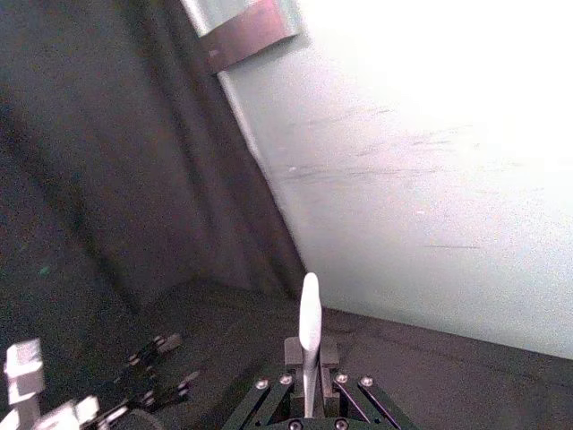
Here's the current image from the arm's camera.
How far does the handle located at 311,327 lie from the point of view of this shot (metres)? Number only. 0.146
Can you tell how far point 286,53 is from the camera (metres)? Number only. 0.777
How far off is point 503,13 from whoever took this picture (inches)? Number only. 20.7
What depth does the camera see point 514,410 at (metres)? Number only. 0.389
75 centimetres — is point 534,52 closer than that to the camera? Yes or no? Yes.
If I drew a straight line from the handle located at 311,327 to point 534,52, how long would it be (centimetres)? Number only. 60.3
